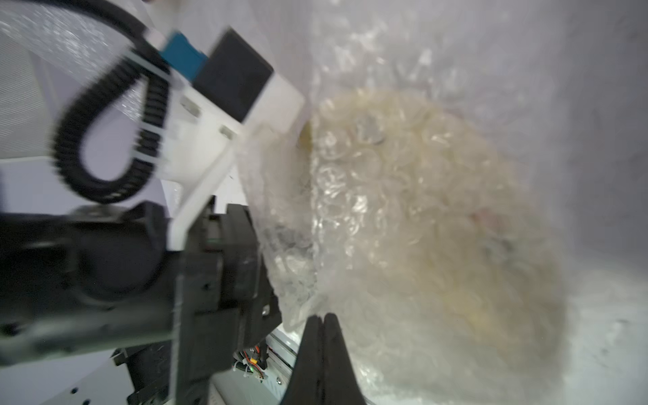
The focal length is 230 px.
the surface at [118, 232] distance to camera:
10 centimeters
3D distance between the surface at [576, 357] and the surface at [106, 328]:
21 centimeters
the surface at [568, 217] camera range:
9 centimeters
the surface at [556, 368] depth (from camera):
11 centimeters
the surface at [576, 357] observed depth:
10 centimeters
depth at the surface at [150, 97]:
11 centimeters
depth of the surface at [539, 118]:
9 centimeters
